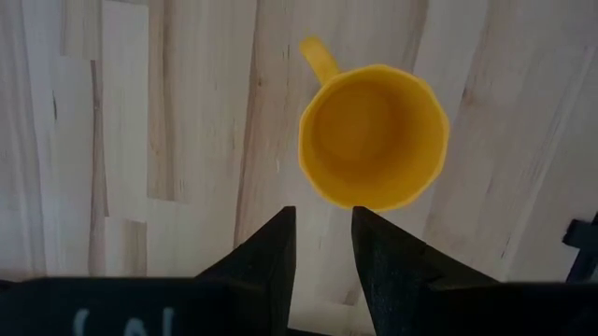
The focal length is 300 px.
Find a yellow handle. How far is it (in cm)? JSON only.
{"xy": [320, 60], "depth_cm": 18.4}
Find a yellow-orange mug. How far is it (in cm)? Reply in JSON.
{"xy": [375, 124], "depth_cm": 26.5}
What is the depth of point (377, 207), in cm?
18.9
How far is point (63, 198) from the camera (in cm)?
31.0
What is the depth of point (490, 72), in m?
0.254
